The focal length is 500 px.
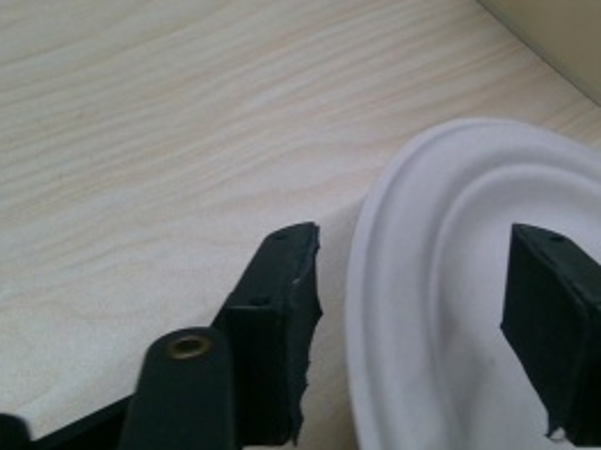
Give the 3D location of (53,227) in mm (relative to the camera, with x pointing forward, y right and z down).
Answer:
(162, -74, 1)

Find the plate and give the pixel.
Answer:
[460, 181]

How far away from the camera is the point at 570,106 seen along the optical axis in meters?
0.209

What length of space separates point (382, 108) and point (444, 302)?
106 millimetres

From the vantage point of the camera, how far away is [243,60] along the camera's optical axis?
21.0 cm

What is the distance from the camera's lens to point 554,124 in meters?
0.202

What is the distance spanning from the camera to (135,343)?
0.469 feet

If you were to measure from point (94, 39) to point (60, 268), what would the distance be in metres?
0.103

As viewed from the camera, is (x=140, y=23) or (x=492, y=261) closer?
(x=492, y=261)

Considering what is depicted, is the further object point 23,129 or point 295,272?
point 23,129

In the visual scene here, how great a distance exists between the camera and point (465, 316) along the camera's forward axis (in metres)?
0.119

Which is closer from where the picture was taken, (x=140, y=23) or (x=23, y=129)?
(x=23, y=129)

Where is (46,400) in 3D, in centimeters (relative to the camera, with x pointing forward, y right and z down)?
(13.4, -6.3, 4.5)

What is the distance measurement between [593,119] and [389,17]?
105 mm

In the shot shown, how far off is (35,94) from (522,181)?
0.173m

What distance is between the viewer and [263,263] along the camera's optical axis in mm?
91

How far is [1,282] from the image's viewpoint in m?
0.152

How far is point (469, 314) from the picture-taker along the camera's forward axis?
0.121m
